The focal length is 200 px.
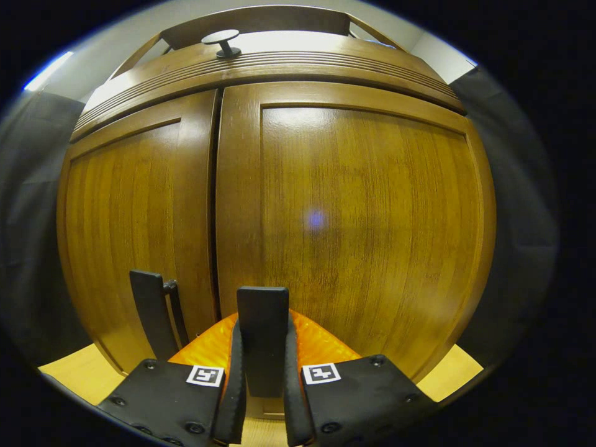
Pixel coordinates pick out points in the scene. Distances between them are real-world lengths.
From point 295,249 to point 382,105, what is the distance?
0.159 metres

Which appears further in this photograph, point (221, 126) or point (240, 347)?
point (221, 126)

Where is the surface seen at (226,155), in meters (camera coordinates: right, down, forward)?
(-0.051, -0.059, 0.135)

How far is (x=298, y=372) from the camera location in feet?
0.198

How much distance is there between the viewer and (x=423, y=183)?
0.137m

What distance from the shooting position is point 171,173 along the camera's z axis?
0.134m

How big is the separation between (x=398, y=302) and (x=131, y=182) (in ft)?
0.873

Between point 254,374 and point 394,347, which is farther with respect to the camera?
point 394,347

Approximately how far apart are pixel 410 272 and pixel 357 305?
0.167ft

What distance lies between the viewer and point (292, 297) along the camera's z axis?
5.37 inches

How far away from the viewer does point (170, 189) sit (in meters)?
0.135

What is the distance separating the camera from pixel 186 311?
13.3 cm

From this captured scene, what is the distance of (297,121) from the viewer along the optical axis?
0.441 feet

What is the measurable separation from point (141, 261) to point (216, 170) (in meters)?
0.117

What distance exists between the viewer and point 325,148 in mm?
136

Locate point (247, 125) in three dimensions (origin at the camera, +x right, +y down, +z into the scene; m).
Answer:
(-0.035, -0.086, 0.133)
